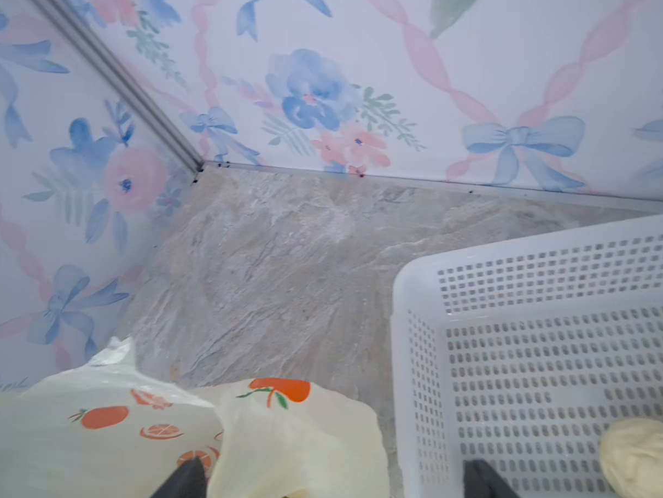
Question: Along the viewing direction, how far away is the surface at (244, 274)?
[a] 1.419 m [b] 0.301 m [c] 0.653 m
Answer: [c]

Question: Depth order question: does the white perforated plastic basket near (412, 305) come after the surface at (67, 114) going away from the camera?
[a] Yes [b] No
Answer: [b]

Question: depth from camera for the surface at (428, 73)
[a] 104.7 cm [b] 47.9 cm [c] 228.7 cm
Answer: [b]

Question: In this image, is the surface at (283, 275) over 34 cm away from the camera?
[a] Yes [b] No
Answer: [a]

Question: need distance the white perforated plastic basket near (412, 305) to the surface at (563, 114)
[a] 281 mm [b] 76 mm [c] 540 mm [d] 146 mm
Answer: [a]

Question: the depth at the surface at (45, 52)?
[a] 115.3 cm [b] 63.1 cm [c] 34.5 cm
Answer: [b]

